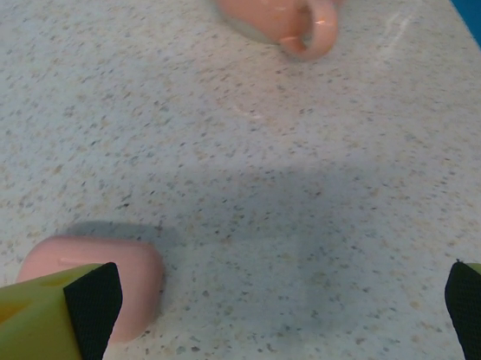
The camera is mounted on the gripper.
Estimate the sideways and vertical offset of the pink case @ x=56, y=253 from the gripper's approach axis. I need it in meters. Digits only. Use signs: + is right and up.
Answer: -0.098, -0.032
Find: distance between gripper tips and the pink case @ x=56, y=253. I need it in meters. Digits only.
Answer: 0.112
